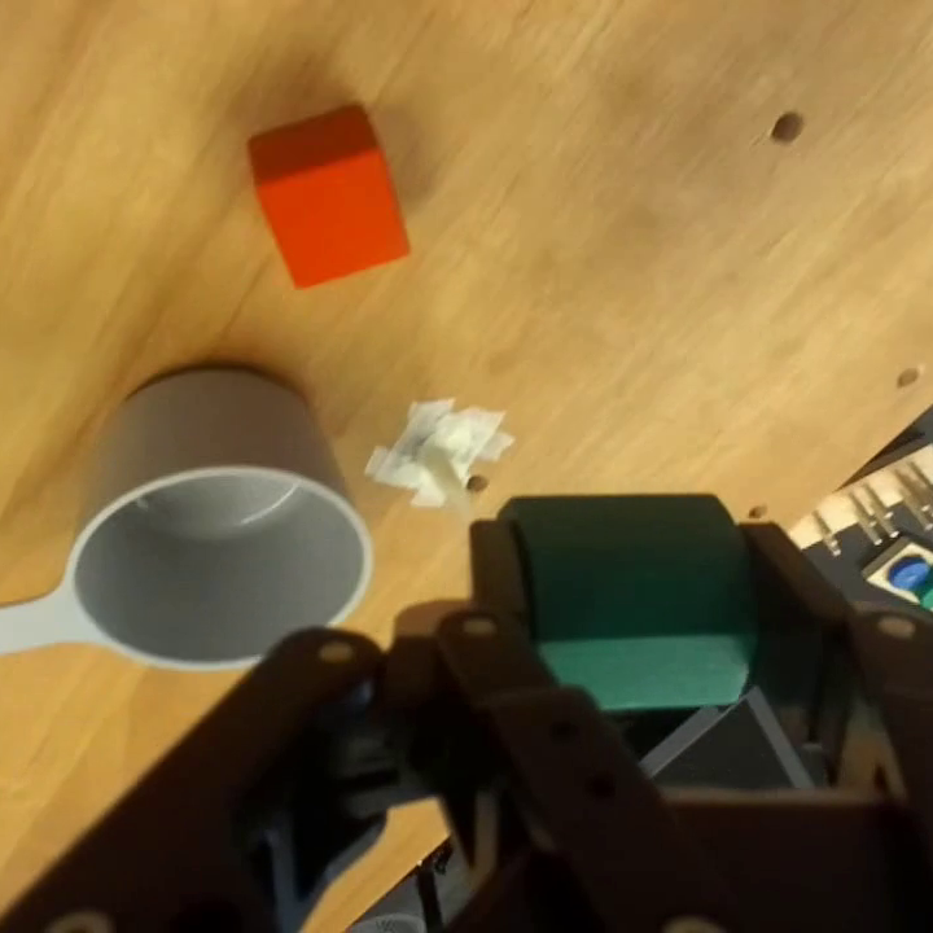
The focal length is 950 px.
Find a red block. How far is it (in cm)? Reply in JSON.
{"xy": [319, 160], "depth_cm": 23.6}
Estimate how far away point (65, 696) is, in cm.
38.5
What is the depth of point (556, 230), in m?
0.292
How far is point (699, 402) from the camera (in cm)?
35.6
